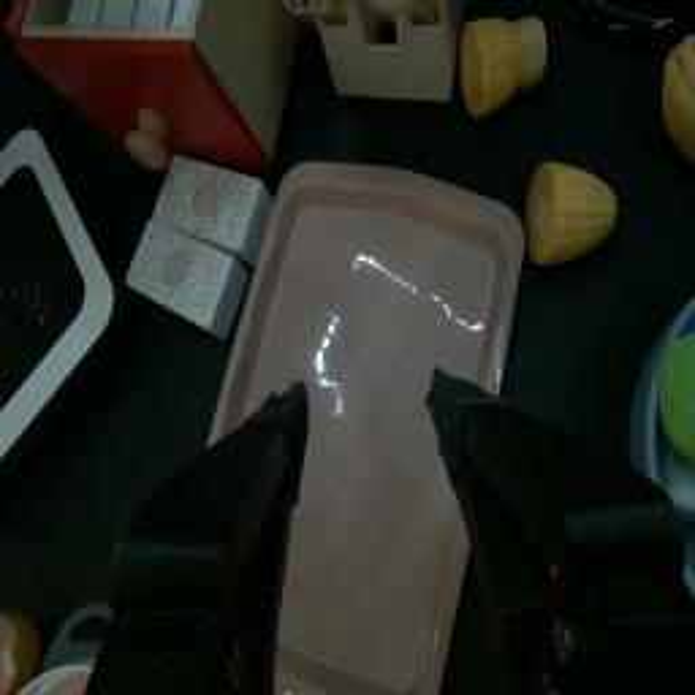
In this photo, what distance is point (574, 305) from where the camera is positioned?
10.30 inches

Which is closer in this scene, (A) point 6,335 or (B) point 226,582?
(B) point 226,582

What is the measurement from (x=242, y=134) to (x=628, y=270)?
25.8cm

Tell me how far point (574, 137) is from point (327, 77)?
189 mm

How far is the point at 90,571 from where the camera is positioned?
0.309 m

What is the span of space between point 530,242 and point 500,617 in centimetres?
22.2

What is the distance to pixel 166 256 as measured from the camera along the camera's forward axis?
1.047 ft

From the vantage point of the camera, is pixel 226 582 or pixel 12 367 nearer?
pixel 226 582

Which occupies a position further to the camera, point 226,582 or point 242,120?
point 242,120

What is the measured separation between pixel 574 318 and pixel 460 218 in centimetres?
8.5

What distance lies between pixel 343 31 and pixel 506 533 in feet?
0.885

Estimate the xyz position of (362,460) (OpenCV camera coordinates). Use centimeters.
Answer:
(0.8, 5.5, 27.5)

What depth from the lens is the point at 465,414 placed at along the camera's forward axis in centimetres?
9.6

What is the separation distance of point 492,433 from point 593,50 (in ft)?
0.997

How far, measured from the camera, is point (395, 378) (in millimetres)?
281

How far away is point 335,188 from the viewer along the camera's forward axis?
1.008 ft

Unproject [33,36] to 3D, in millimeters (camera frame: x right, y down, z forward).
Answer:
(-199, -146, 267)

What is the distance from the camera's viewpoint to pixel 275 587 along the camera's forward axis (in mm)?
90

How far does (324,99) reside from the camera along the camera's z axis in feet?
1.120

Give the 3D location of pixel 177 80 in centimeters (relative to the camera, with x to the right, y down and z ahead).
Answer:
(-10.5, -12.1, 25.8)

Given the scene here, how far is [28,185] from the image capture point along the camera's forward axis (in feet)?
1.173
